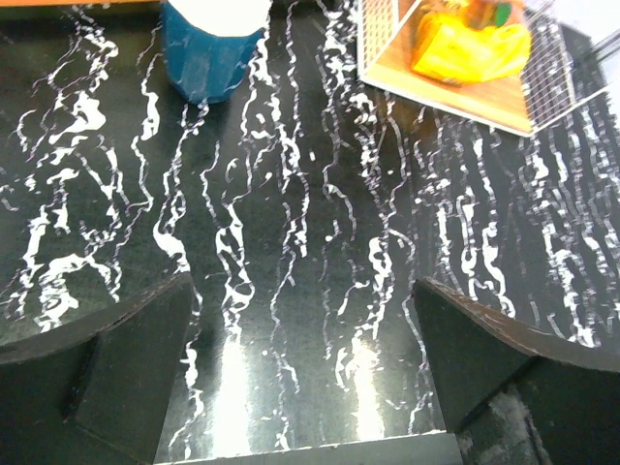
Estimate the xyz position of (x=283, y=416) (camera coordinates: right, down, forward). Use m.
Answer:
(-0.025, 0.158, 0.329)

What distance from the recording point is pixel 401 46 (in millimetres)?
512

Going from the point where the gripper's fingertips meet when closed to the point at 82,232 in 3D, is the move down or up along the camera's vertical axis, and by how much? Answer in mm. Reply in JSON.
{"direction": "up", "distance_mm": 23}

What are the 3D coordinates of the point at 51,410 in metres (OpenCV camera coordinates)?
(-0.046, 0.031, 0.066)

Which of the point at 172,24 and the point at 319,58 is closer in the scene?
the point at 172,24

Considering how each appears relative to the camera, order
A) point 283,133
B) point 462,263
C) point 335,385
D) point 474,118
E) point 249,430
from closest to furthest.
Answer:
point 249,430 < point 335,385 < point 283,133 < point 462,263 < point 474,118

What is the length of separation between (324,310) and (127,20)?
355 mm

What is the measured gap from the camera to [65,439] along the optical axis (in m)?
0.070

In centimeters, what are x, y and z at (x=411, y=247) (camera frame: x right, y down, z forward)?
(11.5, 1.3, 43.6)

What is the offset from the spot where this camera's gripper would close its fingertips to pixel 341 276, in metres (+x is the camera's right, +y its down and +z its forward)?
(0.033, 0.022, 0.241)

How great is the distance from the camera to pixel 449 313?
0.117 metres

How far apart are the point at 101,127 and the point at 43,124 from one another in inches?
1.75

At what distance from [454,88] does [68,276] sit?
1.704 ft

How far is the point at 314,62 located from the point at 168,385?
432 mm

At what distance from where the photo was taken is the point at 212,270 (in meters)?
0.342

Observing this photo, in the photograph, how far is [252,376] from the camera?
0.329m

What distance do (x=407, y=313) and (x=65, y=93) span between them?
395mm

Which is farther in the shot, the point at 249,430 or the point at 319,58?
the point at 319,58

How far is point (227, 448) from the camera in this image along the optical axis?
0.305 m

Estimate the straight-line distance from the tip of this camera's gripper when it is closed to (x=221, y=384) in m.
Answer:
0.212

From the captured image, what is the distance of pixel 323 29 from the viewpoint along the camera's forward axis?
1.591 ft

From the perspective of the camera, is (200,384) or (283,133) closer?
(200,384)

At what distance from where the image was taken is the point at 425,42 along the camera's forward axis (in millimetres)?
473

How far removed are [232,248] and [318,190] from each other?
115 mm

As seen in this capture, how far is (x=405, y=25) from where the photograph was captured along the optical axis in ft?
1.707

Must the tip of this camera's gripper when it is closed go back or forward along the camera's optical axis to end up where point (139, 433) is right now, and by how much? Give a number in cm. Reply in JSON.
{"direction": "back", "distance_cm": 4.9}

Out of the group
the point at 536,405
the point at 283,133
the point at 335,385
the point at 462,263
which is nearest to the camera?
the point at 536,405
